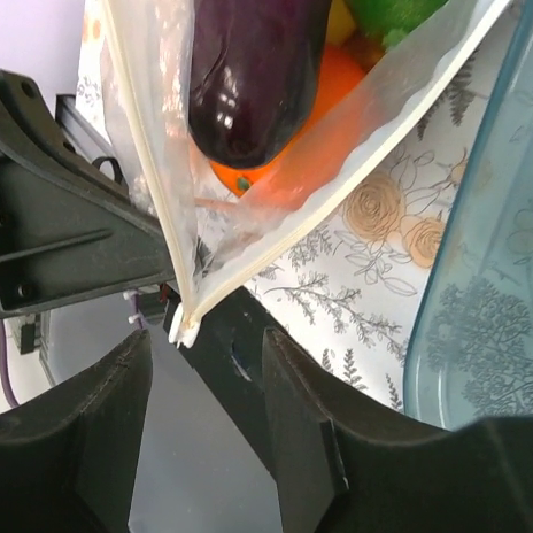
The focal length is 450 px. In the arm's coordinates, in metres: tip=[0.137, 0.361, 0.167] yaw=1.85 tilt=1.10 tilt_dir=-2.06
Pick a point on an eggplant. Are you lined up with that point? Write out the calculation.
Eggplant: at (268, 39)
Going straight down, the gripper lands at: (446, 284)
Error right in the image ~ 0.008 m (measured in the arm's xy plane; from this camera angle, the point appears left of the landing spot)
Error up in the image ~ 0.092 m
Image right, in the arm's axes = (cos(yaw), sin(yaw)) = (cos(1.85), sin(1.85)) = (-0.276, 0.961)
Image up, in the arm's axes = (-sin(yaw), cos(yaw)) = (-0.961, -0.276)
Move = error right * image right + error up * image up = 0.008 * (-0.276, 0.961) + 0.092 * (-0.961, -0.276) = (-0.091, -0.018) m
Target = tip + move = (0.137, 0.361) + (-0.091, -0.018) = (0.046, 0.343) m
Distance to move = sqrt((-0.091)**2 + (-0.018)**2) = 0.093 m
Lined up (within 0.02 m)? 0.093 >= 0.02, so no
